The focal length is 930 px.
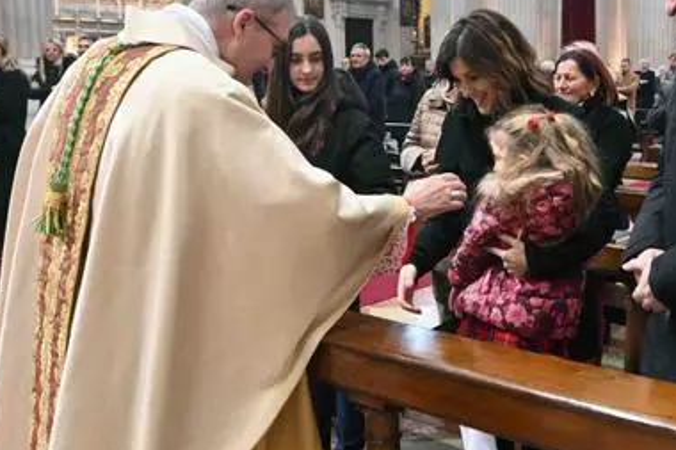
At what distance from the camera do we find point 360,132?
3031mm

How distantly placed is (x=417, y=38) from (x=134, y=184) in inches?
823

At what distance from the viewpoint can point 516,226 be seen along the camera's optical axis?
7.54 ft

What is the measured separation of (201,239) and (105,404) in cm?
36

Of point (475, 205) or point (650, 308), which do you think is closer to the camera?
point (650, 308)

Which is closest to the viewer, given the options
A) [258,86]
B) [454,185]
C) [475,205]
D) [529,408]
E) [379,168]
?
[529,408]

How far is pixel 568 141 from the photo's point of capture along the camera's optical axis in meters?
2.26

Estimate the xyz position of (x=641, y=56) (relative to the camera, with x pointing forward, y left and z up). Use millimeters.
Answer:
(12745, -4288, 2416)

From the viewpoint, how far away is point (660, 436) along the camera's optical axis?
1389 millimetres

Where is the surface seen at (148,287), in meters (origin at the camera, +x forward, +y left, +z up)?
(1.82, 0.34, -0.12)

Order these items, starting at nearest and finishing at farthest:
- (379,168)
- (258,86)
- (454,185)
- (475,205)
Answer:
(454,185) < (475,205) < (379,168) < (258,86)

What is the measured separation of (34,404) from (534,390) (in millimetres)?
1044

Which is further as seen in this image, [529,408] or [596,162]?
[596,162]

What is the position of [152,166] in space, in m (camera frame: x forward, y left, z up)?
(1.80, 0.33, 0.10)

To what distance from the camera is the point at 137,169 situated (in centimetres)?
181

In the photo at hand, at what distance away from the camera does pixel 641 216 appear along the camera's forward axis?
7.11 feet

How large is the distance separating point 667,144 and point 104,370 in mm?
1231

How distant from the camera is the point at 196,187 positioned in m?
1.79

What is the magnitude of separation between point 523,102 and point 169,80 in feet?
3.69

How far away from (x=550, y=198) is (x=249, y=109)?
0.82 m

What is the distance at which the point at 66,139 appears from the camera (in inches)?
77.4

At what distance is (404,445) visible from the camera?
12.2 feet

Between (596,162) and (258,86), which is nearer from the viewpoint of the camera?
(596,162)
